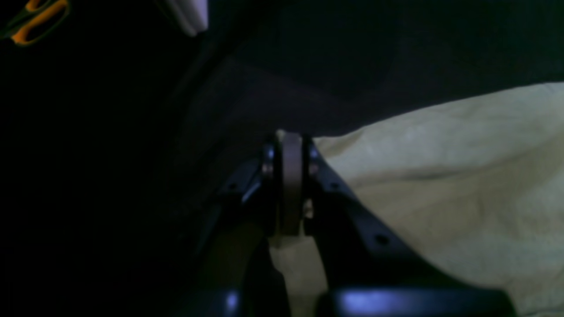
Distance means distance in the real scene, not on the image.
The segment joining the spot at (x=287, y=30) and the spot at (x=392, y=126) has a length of 133 mm.
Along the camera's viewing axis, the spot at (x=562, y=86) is 198 mm out.
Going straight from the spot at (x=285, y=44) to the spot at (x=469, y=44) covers 164 mm.
